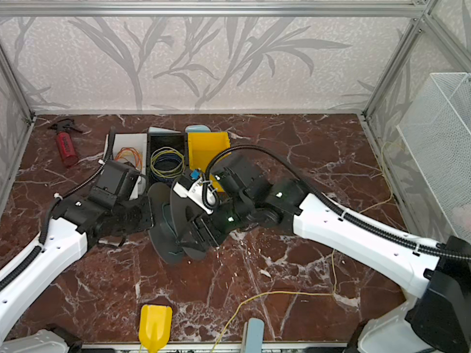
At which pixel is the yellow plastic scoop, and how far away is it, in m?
(155, 321), 0.802 m
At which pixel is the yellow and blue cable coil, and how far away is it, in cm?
(168, 164), 108.6 cm
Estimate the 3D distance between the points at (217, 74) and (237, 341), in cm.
76.2
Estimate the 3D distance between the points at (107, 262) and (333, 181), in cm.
68.1
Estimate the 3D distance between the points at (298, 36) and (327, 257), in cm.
62.8
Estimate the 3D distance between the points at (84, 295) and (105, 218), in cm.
39.2
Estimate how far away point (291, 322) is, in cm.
81.7
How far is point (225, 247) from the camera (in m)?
0.930
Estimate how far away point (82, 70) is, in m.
1.148
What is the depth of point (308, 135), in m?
1.184
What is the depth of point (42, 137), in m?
1.168
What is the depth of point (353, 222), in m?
0.497
